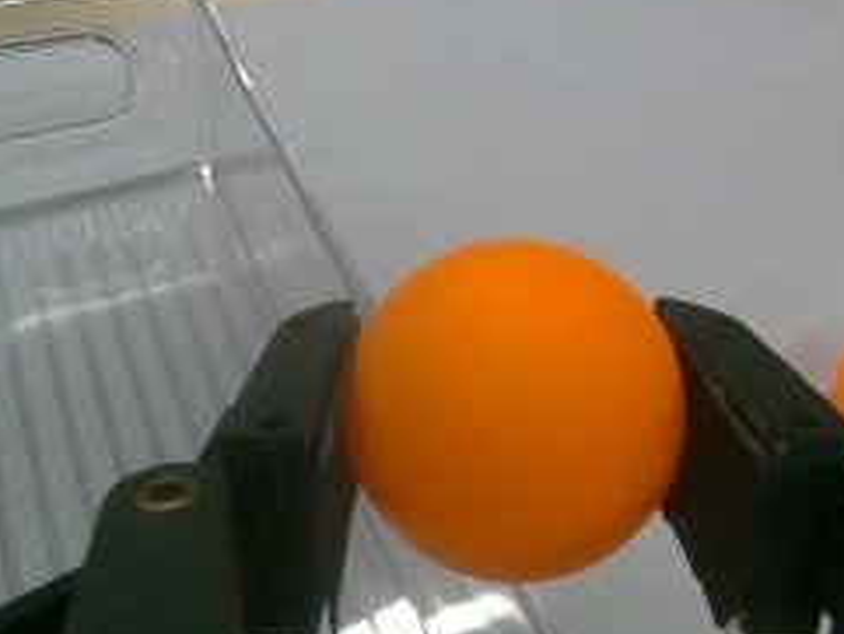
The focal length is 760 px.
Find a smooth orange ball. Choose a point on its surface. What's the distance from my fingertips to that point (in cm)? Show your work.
Where the fingertips would meet: at (496, 365), depth: about 11.4 cm
Smooth orange ball: at (516, 394), depth: about 7.0 cm
Forward = object depth - fingertip depth = 7.0 - 11.4 = -4.4 cm
Right of the fingertips: about -0.2 cm
Down from the fingertips: about 0.0 cm
Distance = sqrt(forward^2 + right^2 + down^2) = sqrt((-4.4)^2 + (-0.2)^2 + 0.0^2) = 4.4 cm
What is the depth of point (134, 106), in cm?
25.2
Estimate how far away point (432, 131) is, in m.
0.31
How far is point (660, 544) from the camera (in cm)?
21.1
